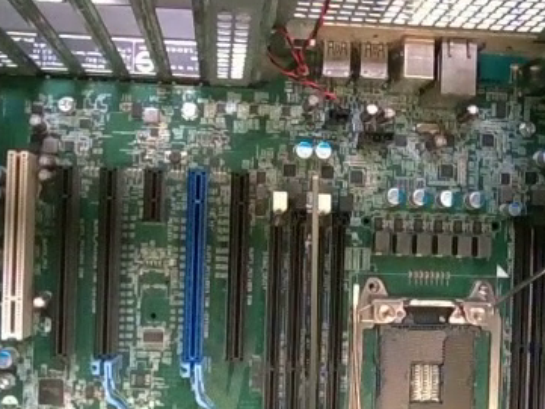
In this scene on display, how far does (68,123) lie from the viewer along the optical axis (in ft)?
0.94

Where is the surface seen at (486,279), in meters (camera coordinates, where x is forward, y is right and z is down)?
(0.300, 0.108, 0.038)

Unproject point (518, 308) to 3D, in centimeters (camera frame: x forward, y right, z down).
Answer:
(29.6, 12.4, 5.2)

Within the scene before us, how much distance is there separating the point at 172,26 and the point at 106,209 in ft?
0.31

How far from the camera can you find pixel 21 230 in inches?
10.50

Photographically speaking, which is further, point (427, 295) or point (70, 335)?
point (427, 295)

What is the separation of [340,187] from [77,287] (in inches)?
5.38

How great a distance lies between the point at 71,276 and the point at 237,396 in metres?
0.10

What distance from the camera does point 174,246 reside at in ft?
0.94

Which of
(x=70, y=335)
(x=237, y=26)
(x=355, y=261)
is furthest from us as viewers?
(x=355, y=261)

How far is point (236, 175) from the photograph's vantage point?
0.923 ft

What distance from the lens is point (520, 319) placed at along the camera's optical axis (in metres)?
0.30

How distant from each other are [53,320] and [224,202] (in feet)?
0.32

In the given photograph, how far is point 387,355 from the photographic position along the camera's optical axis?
290 millimetres

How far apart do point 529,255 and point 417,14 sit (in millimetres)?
134

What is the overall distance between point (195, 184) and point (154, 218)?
25 mm

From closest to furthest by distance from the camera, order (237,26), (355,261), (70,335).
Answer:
(237,26) → (70,335) → (355,261)

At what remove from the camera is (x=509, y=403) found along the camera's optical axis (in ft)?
0.97

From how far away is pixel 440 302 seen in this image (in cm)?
29.4

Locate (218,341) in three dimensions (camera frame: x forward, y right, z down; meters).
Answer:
(0.285, -0.027, 0.067)

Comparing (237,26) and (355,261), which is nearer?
(237,26)

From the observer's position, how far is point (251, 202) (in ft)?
0.96

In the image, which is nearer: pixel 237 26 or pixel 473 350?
pixel 237 26
